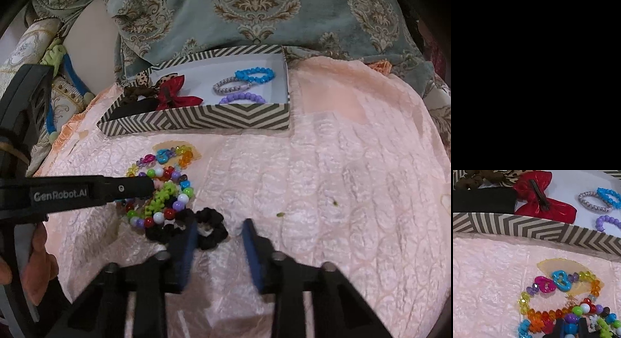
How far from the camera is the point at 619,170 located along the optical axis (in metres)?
0.284

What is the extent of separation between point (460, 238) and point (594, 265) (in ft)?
0.541

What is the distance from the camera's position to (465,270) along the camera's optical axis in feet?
0.454

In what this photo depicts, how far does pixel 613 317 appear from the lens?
0.118 m

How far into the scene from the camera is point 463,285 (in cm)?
13.0

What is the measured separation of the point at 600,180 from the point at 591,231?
21.1 cm

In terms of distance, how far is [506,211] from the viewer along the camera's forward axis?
6.69 inches

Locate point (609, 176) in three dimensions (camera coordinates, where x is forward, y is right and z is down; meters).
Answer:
(0.276, 0.153, -0.194)

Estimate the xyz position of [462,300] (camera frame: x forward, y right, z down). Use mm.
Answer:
(122, -74, 39)

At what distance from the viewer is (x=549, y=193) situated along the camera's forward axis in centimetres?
21.7

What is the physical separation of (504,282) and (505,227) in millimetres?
58

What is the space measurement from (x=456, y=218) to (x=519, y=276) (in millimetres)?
99

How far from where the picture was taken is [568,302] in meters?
0.132

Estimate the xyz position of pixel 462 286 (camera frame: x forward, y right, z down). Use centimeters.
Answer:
(12.9, -7.6, 2.7)

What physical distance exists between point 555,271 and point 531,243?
0.042m

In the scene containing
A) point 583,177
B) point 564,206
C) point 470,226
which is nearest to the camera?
point 470,226

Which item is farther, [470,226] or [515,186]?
[515,186]

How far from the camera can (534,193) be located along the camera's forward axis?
0.181 m

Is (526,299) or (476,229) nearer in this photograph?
(526,299)

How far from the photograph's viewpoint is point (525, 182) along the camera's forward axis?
0.618 ft

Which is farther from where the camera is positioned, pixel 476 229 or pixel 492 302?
pixel 476 229

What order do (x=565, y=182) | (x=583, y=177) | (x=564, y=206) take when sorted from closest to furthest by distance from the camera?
(x=564, y=206)
(x=565, y=182)
(x=583, y=177)

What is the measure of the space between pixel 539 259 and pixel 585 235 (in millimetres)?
55
